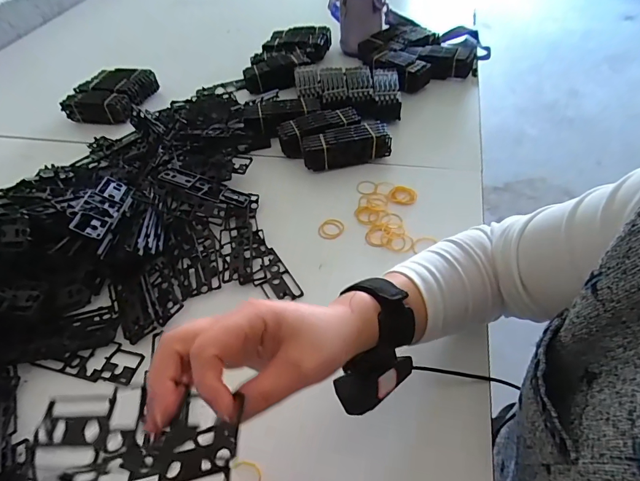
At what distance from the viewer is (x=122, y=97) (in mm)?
747

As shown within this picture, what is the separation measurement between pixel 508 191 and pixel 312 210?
1374 millimetres

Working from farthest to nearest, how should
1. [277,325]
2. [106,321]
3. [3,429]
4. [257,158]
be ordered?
[257,158] > [106,321] > [3,429] > [277,325]

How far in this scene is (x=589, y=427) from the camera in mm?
232

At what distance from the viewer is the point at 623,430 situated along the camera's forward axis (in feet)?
0.670

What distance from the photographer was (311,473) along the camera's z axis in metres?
0.364

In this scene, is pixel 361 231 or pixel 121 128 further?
pixel 121 128

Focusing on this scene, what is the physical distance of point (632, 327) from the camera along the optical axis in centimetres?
22.2

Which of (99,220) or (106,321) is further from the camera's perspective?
(99,220)

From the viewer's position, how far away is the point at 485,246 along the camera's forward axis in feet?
1.145

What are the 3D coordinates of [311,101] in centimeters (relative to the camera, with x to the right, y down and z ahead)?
(-1.5, -23.7, 67.0)

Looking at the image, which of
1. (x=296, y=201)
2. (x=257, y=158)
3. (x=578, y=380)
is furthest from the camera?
(x=257, y=158)

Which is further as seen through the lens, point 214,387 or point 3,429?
point 3,429

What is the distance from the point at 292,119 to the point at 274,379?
501 millimetres

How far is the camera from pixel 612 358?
238mm

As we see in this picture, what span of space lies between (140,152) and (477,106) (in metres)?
0.646

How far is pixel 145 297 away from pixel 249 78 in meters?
0.514

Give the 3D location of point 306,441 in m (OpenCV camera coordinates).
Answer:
(-0.013, 0.194, 0.372)

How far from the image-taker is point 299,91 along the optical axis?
0.690m

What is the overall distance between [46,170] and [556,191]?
5.885 feet

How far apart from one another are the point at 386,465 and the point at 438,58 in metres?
0.713

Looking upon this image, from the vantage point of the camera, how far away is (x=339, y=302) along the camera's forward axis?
0.284m

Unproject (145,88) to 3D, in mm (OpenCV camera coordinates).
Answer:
(-346, -302, 786)
